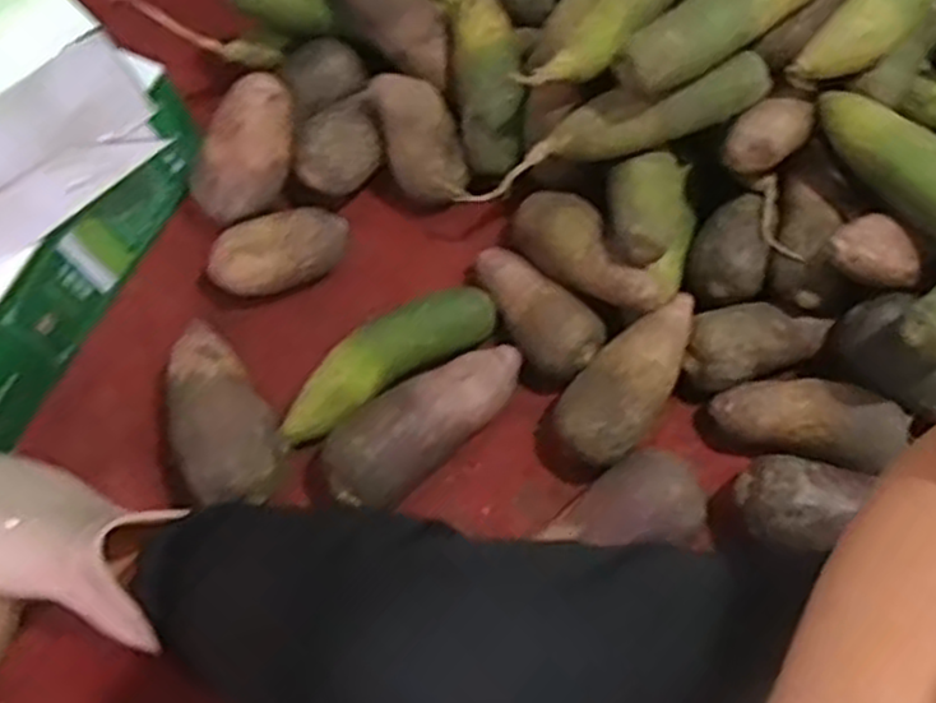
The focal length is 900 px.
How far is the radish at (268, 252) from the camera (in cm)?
78.2
